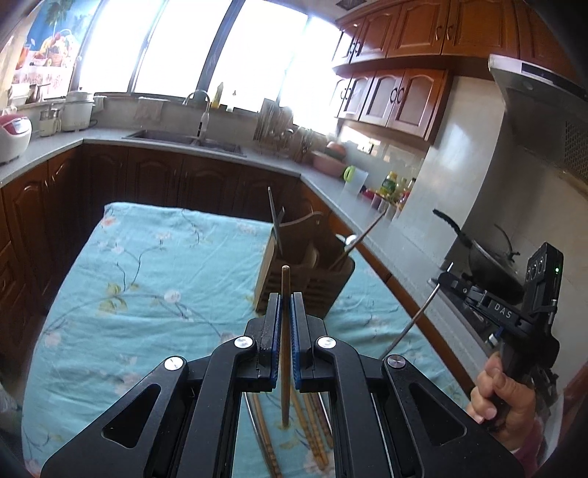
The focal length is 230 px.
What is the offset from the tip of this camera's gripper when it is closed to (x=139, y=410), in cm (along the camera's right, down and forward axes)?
(-4.0, 1.2, -9.1)

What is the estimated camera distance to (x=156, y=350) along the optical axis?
0.849 ft

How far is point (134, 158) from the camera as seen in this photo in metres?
1.043

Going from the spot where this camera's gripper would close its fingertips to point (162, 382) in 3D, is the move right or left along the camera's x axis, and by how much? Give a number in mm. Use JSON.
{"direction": "left", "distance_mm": 34}

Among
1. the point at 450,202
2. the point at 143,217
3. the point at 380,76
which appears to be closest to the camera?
the point at 143,217

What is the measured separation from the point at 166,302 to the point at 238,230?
32.3 cm

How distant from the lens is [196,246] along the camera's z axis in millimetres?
502

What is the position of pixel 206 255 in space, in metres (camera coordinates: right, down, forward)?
(-0.170, 0.031, 0.486)

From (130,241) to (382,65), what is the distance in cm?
156.5

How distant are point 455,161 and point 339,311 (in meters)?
0.827

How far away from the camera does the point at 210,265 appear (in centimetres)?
46.4

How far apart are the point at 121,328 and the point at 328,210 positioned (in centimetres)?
95.3

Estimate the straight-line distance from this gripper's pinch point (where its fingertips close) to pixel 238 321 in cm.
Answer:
26.7

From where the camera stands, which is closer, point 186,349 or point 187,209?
point 186,349

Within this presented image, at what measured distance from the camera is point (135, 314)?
292 mm

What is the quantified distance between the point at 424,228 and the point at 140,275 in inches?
40.98

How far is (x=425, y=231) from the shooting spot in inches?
34.09

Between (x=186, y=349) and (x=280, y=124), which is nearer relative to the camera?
(x=186, y=349)

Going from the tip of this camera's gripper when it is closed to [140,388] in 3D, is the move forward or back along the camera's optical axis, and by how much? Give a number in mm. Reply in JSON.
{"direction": "back", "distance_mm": 86}

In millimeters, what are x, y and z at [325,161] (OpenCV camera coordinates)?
(329, -620, 1675)

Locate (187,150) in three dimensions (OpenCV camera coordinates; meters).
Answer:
(-0.537, -0.510, 1.127)

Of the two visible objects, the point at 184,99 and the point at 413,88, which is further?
the point at 184,99

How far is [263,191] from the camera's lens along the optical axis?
1.393 metres

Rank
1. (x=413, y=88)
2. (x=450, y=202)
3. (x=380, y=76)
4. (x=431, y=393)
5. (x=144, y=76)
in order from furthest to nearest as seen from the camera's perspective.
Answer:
1. (x=144, y=76)
2. (x=380, y=76)
3. (x=413, y=88)
4. (x=450, y=202)
5. (x=431, y=393)

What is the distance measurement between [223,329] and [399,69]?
1.517 meters

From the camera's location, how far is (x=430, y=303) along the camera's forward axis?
1.641 feet

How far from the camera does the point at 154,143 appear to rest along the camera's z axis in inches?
41.16
